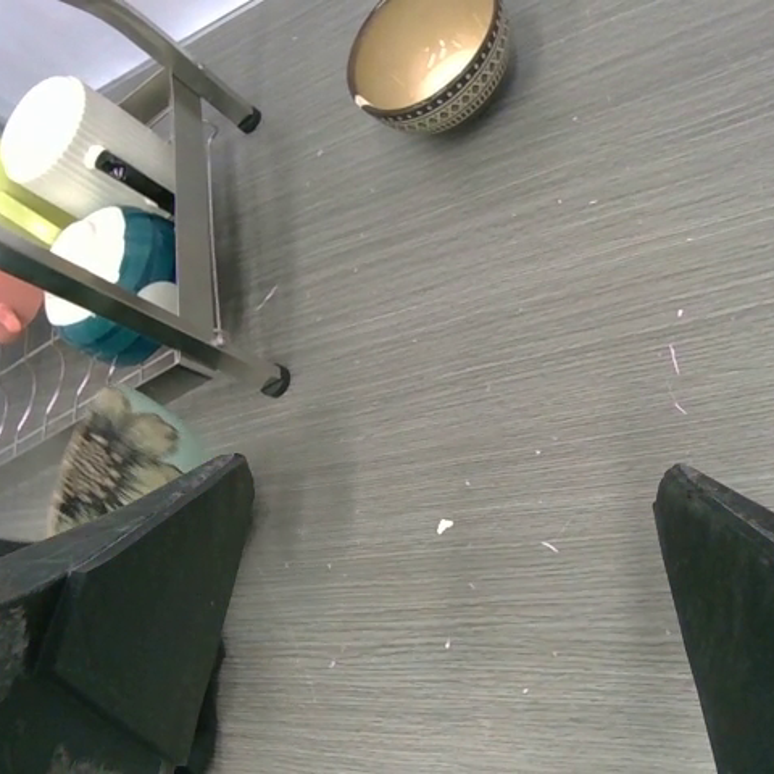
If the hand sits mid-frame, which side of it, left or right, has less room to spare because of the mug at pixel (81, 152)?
left
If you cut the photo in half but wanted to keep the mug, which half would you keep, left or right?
left
